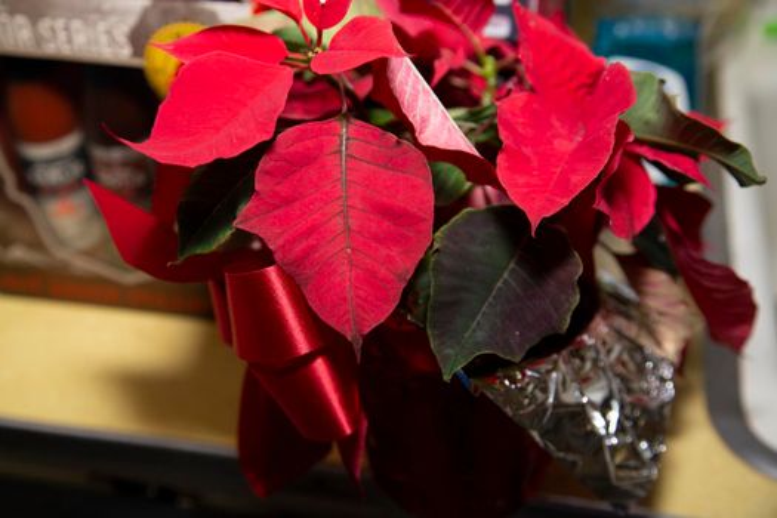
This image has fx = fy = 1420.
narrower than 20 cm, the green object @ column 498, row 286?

Yes.

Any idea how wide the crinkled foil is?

11.3 cm.

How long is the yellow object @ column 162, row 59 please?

4.2 cm.

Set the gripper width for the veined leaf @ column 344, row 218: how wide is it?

9.1 cm.

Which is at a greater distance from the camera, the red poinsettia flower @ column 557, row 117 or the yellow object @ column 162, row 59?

The yellow object.

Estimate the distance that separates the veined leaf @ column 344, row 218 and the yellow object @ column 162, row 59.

22.6 cm.

